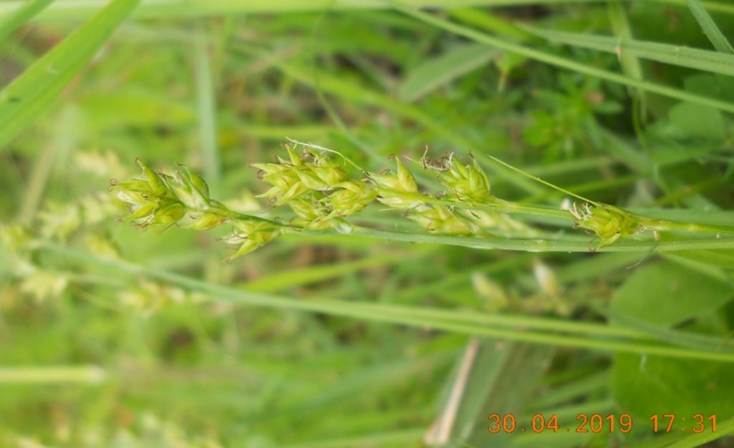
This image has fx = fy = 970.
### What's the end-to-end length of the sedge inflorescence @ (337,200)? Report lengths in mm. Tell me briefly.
I'd put the sedge inflorescence @ (337,200) at 50 millimetres.

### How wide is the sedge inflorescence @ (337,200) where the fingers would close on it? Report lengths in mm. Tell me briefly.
It measures about 7 millimetres.

